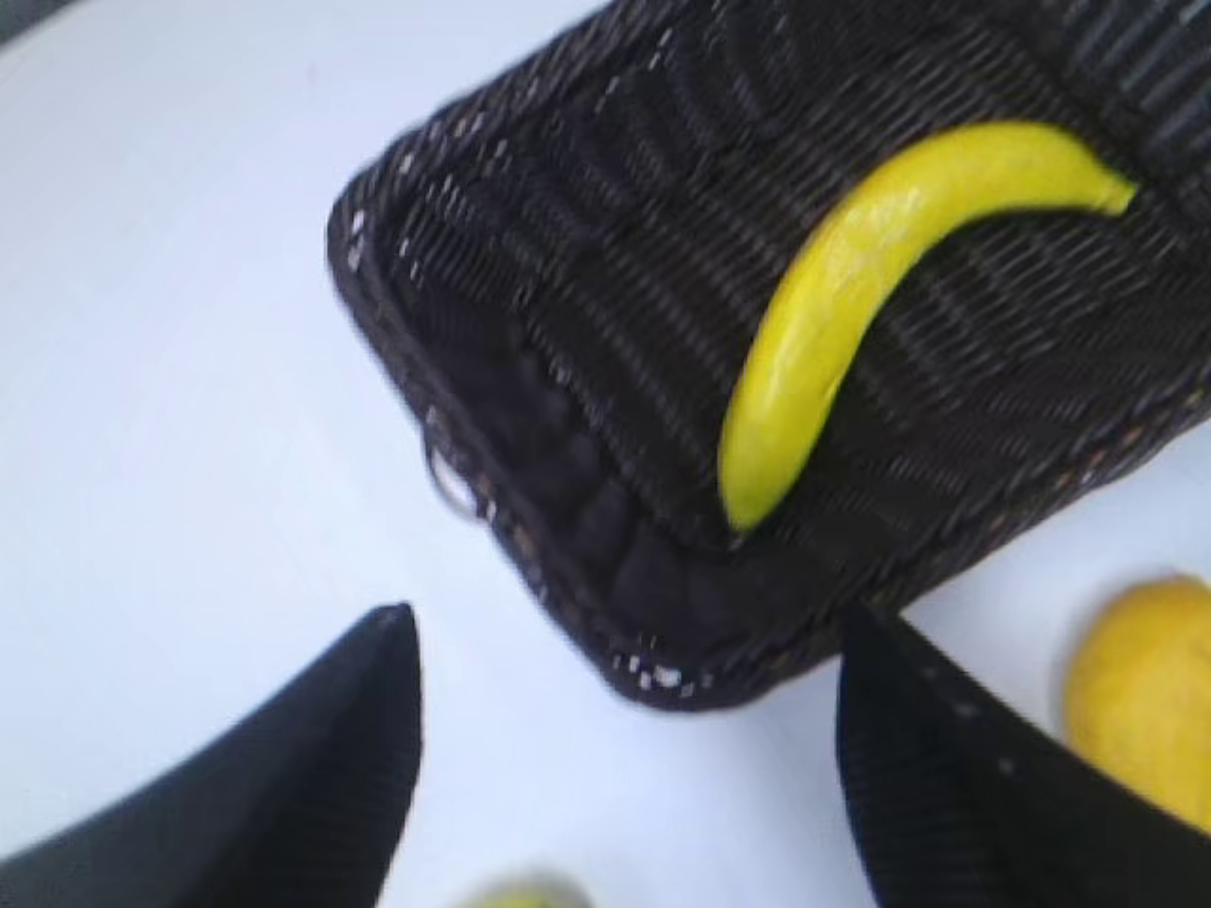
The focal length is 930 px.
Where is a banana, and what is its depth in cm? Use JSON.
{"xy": [852, 284], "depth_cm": 30.1}
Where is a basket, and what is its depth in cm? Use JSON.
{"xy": [498, 471], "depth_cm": 28.0}
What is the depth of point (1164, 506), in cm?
33.6
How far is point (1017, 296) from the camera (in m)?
0.349
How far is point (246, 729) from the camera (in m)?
0.087
